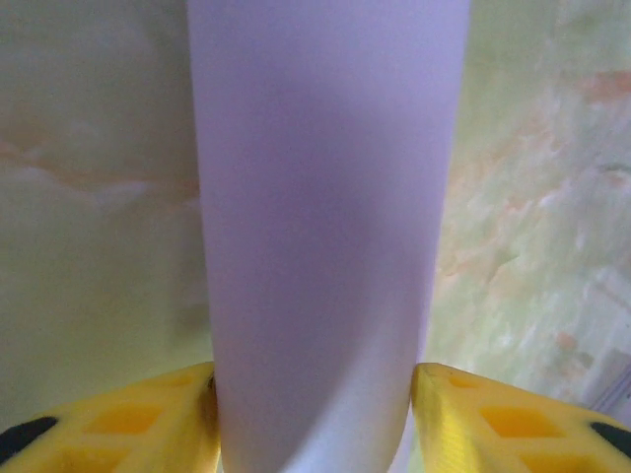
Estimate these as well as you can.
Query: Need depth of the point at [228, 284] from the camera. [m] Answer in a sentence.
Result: It's 0.07 m away.
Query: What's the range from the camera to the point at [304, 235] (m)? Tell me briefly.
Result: 0.07 m.
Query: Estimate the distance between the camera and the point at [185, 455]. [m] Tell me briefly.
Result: Somewhere near 0.07 m.
